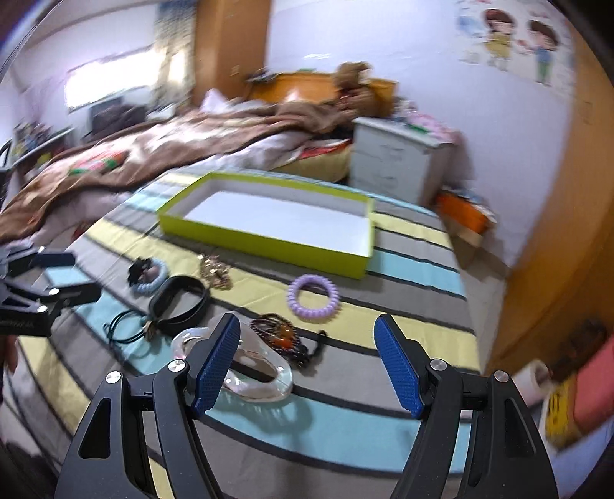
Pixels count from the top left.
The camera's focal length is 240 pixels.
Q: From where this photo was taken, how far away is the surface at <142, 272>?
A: around 211 mm
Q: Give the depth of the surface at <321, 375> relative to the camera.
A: around 170 mm
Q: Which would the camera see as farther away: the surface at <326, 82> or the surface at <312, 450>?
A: the surface at <326, 82>
